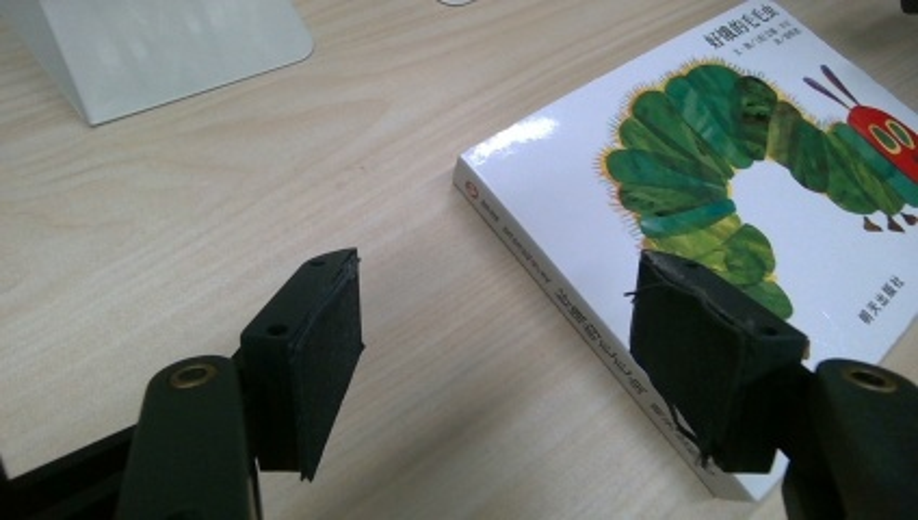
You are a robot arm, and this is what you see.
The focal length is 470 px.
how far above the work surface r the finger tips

~0.038 m.

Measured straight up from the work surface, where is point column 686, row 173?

~0.017 m.

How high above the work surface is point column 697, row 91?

~0.016 m.

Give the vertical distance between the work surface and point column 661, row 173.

~0.017 m.

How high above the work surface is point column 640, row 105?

~0.017 m.

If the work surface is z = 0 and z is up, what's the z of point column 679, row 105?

~0.017 m.

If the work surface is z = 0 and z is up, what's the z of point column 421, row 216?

~0.000 m.

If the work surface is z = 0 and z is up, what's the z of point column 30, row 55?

~0.000 m.

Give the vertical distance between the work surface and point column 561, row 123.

~0.017 m.

